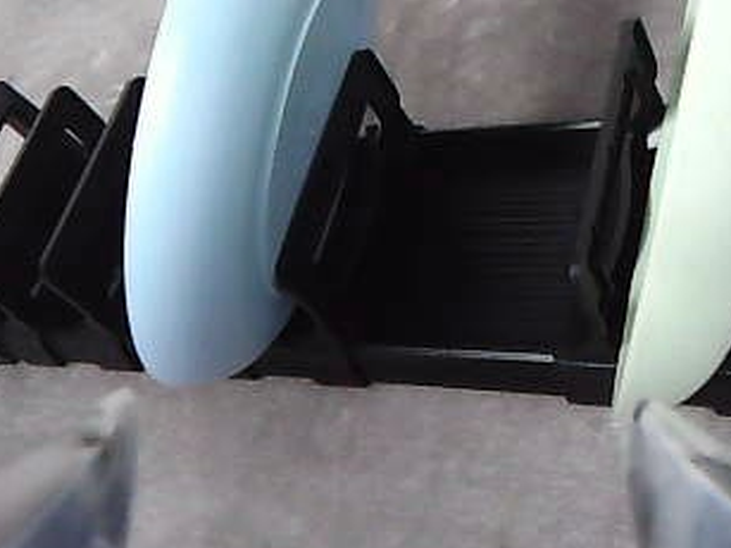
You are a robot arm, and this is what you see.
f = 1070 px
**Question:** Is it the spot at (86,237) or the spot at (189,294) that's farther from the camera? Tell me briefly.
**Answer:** The spot at (86,237), I'd say.

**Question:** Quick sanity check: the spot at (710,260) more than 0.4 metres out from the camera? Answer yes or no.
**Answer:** No

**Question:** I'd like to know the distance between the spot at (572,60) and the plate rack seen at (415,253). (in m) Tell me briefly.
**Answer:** Approximately 0.11 metres.

